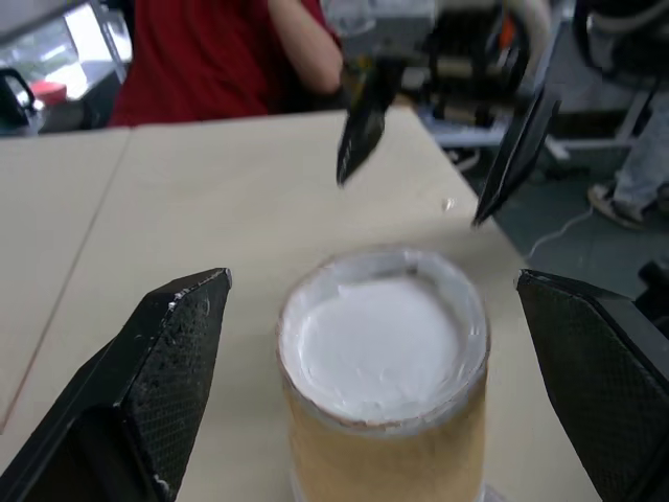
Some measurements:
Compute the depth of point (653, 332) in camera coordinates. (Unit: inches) 2.6 in.
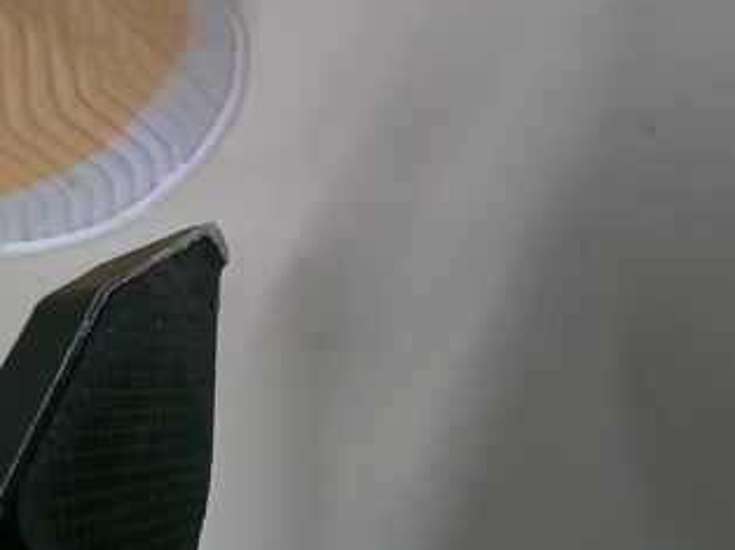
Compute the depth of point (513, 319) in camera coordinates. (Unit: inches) 5.4 in.
